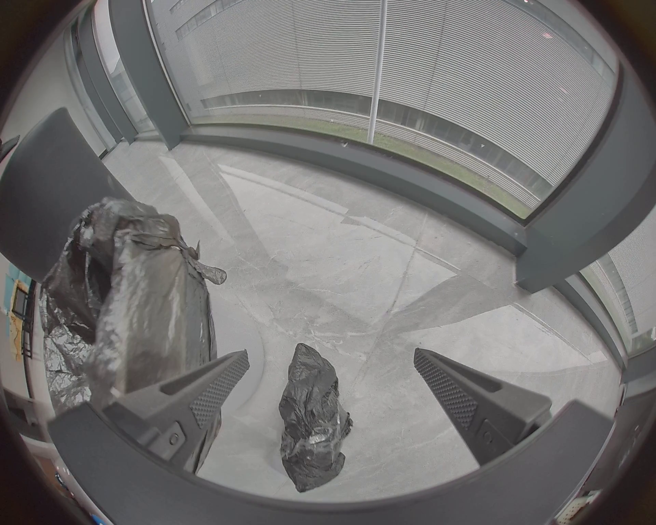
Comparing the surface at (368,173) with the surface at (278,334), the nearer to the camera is the surface at (278,334).
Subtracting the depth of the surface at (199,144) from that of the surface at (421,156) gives -233 mm.
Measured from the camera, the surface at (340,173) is 426 mm away.
